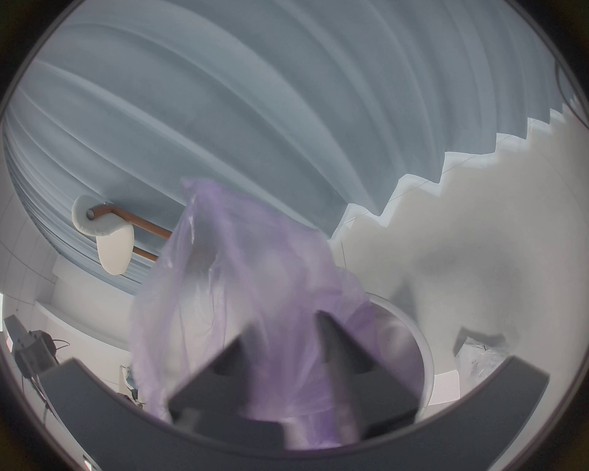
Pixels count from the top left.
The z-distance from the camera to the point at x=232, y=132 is 27.6 cm.
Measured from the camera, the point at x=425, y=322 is 26.2 cm away.
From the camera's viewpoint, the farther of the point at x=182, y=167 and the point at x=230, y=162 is the point at x=182, y=167.
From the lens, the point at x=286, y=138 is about 33.7 cm away.
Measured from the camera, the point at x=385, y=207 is 45.8 cm away.
